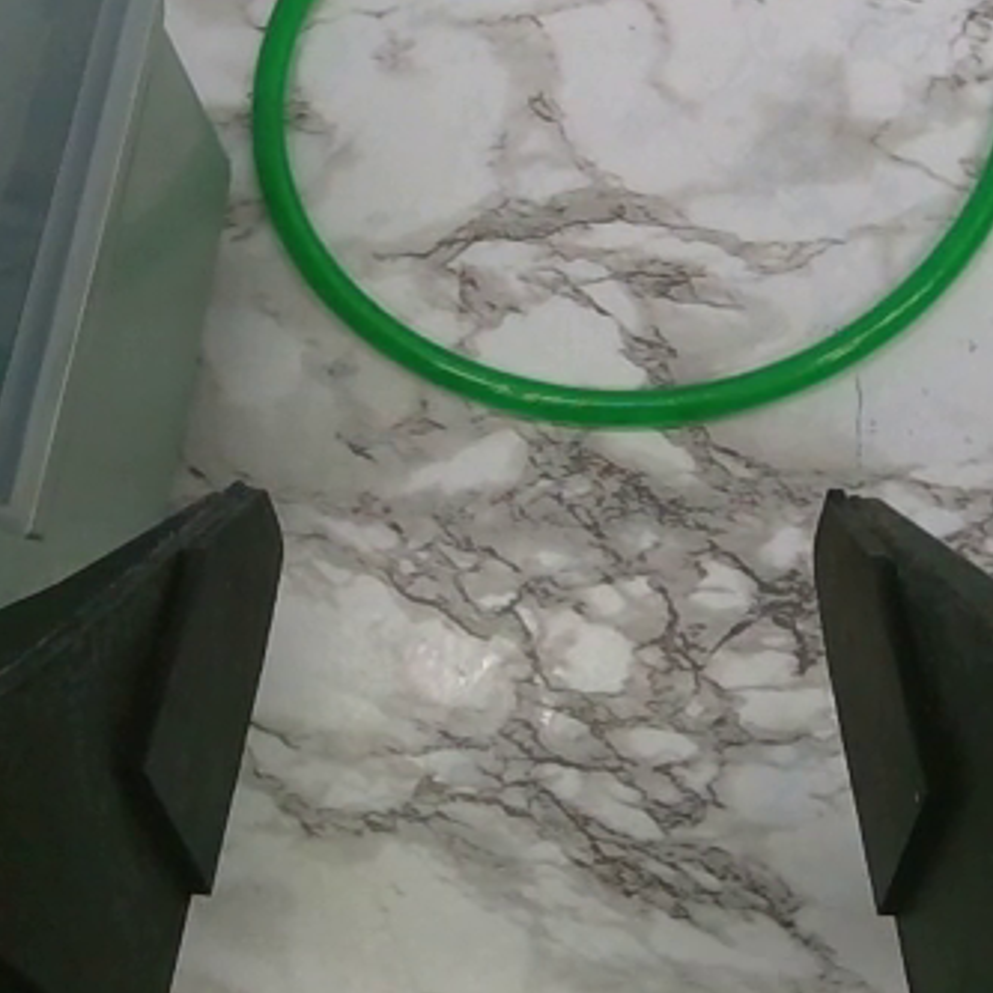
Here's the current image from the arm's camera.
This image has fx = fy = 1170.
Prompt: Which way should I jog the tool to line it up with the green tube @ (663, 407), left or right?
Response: Right, that's it.

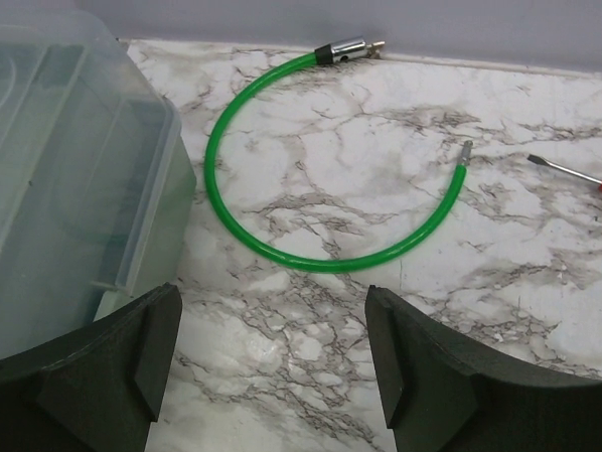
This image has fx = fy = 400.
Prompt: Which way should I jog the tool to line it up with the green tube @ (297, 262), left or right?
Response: Right, that's it.

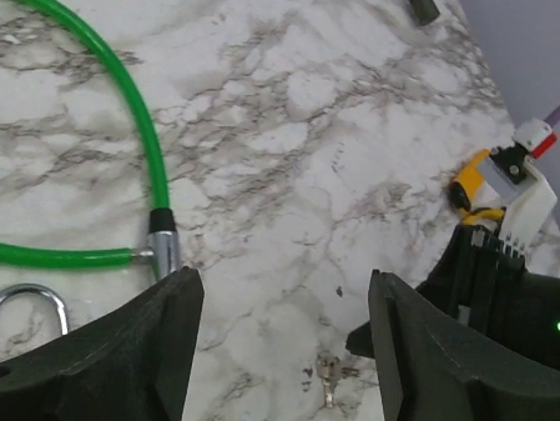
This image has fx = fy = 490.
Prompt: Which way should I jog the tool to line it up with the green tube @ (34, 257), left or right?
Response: Left, that's it.

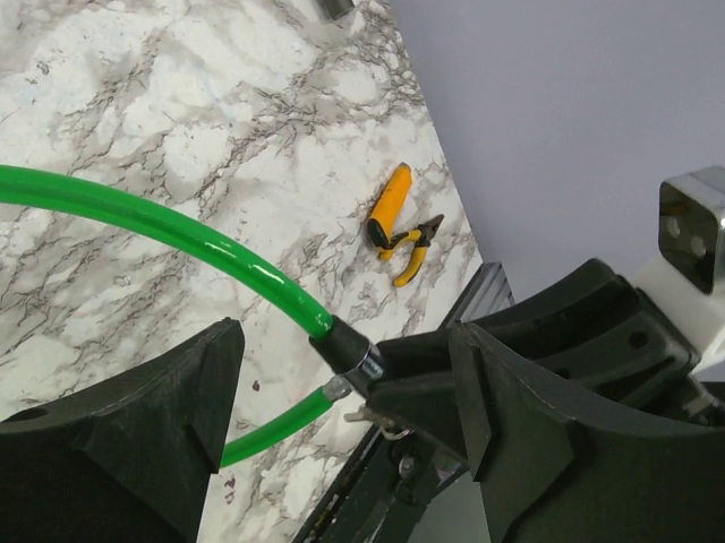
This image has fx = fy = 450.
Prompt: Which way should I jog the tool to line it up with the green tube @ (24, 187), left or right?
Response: Left, that's it.

